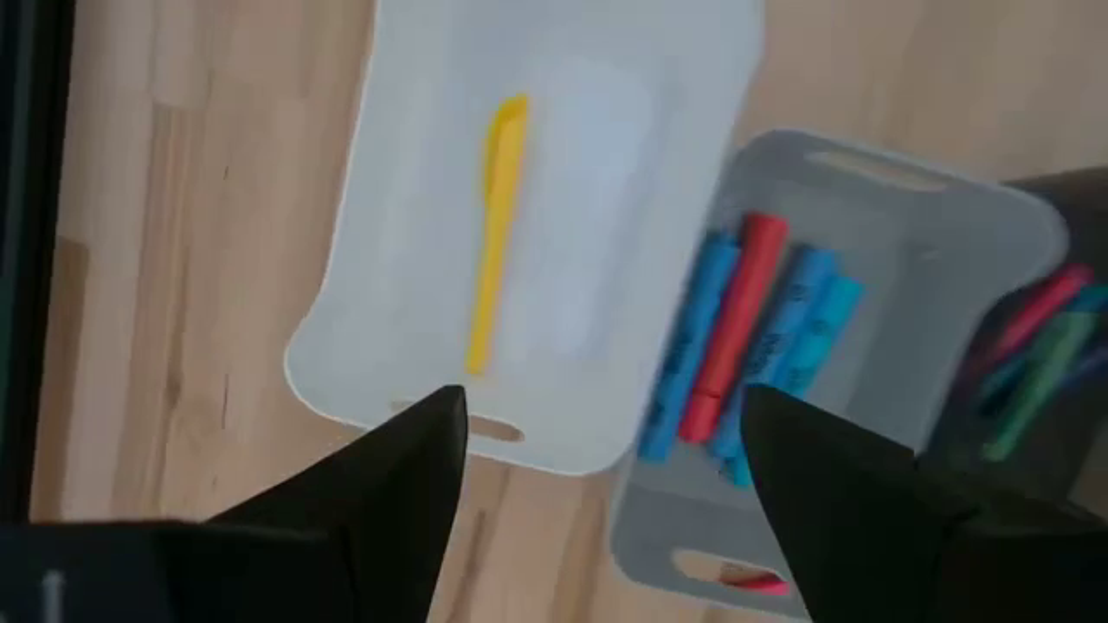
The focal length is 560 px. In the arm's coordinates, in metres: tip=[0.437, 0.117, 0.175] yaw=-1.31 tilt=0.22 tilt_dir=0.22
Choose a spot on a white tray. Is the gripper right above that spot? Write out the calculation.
White tray: pixel (518, 225)
Spot straight below the gripper: (576, 309)
Offset right in the picture ~ -0.028 m
Offset up in the picture ~ 0.042 m
Picture right, in the arm's axes = (cos(yaw), sin(yaw)) = (cos(-1.31), sin(-1.31)) = (0.258, -0.966)
Picture up, in the arm's axes = (-sin(yaw), cos(yaw)) = (0.966, 0.258)
Move = offset right * picture right + offset up * picture up = -0.028 * (0.258, -0.966) + 0.042 * (0.966, 0.258) = (0.033, 0.038) m
Goal = tip + move = (0.437, 0.117) + (0.033, 0.038) = (0.470, 0.155) m
Length of the move = sqrt(0.033**2 + 0.038**2) = 0.050 m
Lined up (within 0.02 m)? 0.050 >= 0.02, so no
